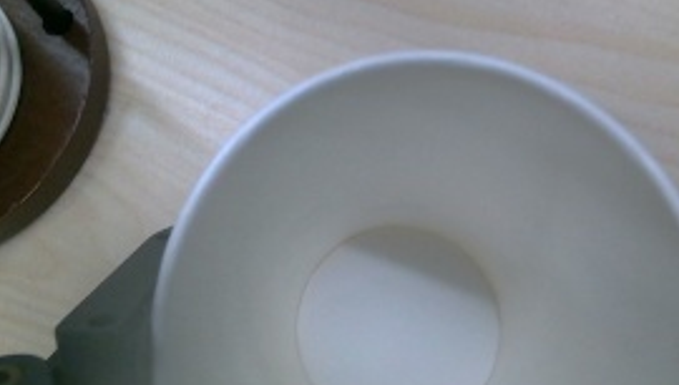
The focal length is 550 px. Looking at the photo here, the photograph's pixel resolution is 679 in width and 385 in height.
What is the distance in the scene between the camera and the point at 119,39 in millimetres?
166

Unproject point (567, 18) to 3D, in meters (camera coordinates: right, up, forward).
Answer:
(0.069, 0.052, 0.163)

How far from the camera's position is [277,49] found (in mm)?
164

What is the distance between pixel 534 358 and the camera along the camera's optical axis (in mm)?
107

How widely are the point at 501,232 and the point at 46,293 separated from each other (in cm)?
11.9

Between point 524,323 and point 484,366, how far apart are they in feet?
0.062

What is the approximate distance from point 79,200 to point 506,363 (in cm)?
12.1

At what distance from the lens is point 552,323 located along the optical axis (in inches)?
4.04

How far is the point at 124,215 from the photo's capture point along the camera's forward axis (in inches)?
6.04

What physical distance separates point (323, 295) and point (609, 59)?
0.109 m

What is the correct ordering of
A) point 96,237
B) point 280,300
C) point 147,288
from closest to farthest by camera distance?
point 147,288 → point 280,300 → point 96,237

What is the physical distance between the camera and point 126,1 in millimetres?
169

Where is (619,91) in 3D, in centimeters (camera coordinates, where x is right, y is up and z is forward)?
(8.2, 2.9, 15.7)

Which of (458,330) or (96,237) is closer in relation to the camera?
(458,330)

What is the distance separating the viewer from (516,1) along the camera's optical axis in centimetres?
16.5

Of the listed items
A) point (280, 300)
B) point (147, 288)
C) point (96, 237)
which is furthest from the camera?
point (96, 237)

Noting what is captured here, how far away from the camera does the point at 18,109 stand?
15.0 centimetres

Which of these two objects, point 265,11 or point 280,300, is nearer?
point 280,300

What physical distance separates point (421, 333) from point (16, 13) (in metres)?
0.138

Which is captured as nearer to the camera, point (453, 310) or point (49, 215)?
point (453, 310)

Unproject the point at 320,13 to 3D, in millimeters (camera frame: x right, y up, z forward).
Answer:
(-5, 53, 166)

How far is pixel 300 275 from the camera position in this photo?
5.03 inches
